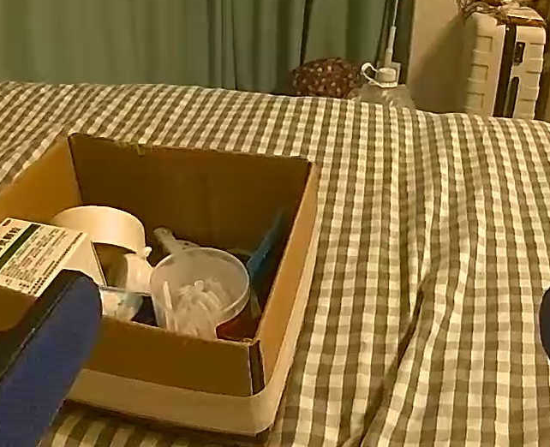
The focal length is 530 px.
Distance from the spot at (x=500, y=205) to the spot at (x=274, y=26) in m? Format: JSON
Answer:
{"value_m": 2.100}
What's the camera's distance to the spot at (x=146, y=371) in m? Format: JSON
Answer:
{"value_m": 0.281}
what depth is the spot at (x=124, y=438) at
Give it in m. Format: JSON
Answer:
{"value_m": 0.320}
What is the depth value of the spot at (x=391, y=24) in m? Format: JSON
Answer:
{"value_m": 2.218}
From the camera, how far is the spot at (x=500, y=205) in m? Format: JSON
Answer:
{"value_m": 0.489}
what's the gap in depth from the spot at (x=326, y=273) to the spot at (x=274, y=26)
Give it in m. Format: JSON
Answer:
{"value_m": 1.915}
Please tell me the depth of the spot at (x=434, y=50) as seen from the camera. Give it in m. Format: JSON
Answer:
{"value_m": 2.171}
